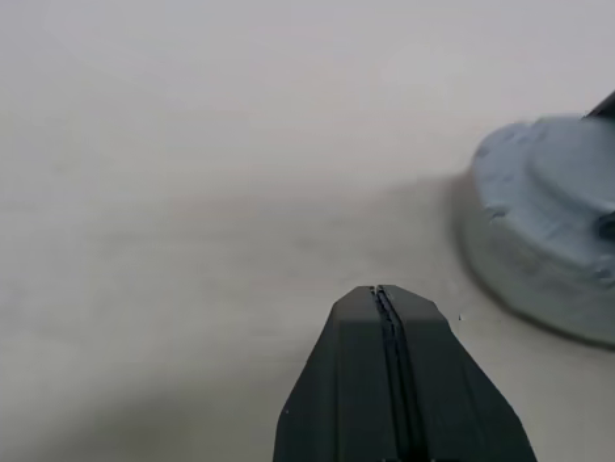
How far is point (571, 292) from where the picture was taken?
A: 29.0 cm B: 14.8 cm
B
How far is point (436, 311) from where the picture was taken?
A: 7.6 cm B: 15.3 cm
A
How far is point (83, 273) from where the picture was taken?
A: 32.4 cm B: 16.6 cm
B
How far is point (475, 389) from where the picture was taken?
A: 10.0 cm B: 6.3 cm
B
How far is point (560, 294) from where the picture was taken?
A: 15.1 cm B: 21.8 cm
A
